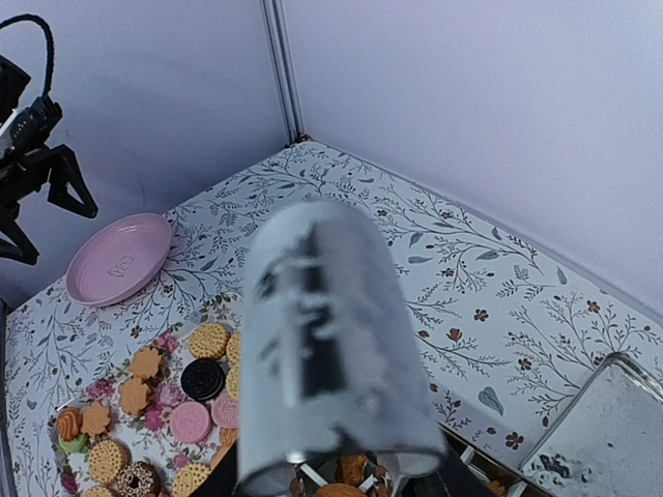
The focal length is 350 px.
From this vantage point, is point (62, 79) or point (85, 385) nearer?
point (85, 385)

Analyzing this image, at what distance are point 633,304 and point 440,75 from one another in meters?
0.389

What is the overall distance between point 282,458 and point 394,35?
1.716 ft

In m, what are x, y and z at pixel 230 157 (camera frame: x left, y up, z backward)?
(0.214, 0.186, -0.704)

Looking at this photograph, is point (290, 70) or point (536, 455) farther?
point (290, 70)

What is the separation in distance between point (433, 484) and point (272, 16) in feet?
2.415

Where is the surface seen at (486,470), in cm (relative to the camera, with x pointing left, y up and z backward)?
(-3.2, -4.7, -5.9)

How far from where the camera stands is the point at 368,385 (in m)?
0.071

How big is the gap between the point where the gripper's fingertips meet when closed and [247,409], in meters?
0.031

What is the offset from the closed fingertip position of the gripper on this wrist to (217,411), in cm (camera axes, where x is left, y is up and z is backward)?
(11.0, -10.2, -20.2)

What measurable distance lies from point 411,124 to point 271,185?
0.256 m

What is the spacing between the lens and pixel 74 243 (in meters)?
0.553

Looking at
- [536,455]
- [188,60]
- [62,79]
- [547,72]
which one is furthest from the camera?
[188,60]

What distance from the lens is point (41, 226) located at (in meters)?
0.494

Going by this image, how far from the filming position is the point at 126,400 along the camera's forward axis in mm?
303

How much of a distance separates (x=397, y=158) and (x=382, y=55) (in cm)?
17.6

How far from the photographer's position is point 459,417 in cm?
27.7

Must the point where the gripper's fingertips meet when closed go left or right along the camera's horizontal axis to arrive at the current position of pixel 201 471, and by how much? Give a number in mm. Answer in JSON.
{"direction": "left", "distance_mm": 31}

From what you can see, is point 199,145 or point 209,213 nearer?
point 209,213

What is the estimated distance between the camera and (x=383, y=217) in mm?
496

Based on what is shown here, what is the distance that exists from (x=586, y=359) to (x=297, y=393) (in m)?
0.358

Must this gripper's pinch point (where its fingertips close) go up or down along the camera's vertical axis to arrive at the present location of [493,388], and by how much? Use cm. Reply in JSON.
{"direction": "down", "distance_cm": 8.1}

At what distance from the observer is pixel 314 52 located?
23.06 inches

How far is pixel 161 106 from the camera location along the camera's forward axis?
0.556 m

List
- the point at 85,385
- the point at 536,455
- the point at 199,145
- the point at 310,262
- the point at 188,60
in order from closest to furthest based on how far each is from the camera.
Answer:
the point at 310,262, the point at 536,455, the point at 85,385, the point at 188,60, the point at 199,145

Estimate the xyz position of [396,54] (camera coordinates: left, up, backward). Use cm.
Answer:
(-9.3, 28.1, -45.9)

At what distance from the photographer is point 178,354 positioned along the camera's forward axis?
1.180ft
